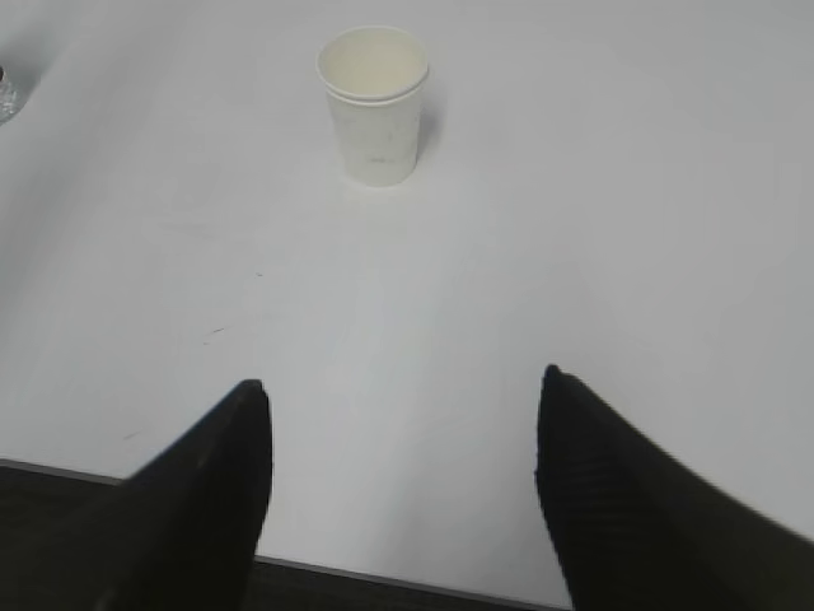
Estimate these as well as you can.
Q1. With the gripper opened to 40 mm, will the cup fit between the fingers?
A1. no

Q2. Give me the longest visible dimension of the cup. Report lengths in millimetres.
A2. 103

Q3. What's the depth of the cup in this frame, in millimetres?
A3. 383

